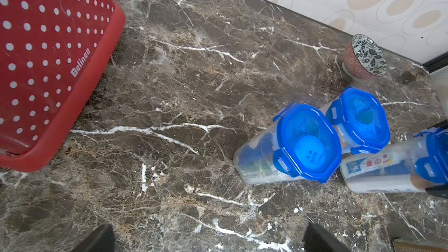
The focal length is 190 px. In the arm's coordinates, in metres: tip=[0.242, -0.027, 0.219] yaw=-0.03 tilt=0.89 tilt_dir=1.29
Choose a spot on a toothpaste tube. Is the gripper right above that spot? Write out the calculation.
Toothpaste tube: at (368, 165)
Going straight down, the gripper lands at: (164, 218)
Offset right in the picture: about 0.345 m
Offset up in the picture: about 0.079 m
Picture right, in the arm's axes = (cos(yaw), sin(yaw)) = (cos(-0.03), sin(-0.03)) = (1.000, -0.030)
Picture up, in the arm's axes = (-sin(yaw), cos(yaw)) = (0.030, 1.000)
Move = offset right * picture right + offset up * picture up = 0.345 * (1.000, -0.030) + 0.079 * (0.030, 1.000) = (0.347, 0.069) m
Goal = tip + move = (0.242, -0.027) + (0.347, 0.069) = (0.589, 0.042) m
Distance to move = sqrt(0.347^2 + 0.069^2) = 0.354 m
Lined up (within 0.02 m)? 0.354 >= 0.02, so no
